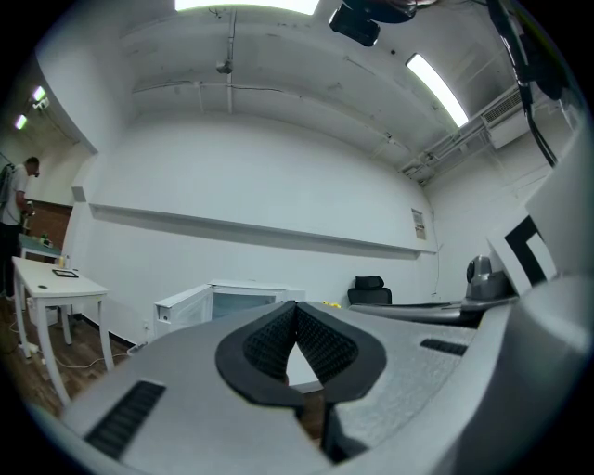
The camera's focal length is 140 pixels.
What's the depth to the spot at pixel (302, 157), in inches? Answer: 62.2 in
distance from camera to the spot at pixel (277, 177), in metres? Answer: 1.413 m
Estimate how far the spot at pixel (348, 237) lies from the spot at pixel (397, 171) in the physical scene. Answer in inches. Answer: 79.8 in
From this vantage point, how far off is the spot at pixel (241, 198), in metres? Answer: 1.256 m
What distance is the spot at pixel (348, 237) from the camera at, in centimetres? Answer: 150.5 cm
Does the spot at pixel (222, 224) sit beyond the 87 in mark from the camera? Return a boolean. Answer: False
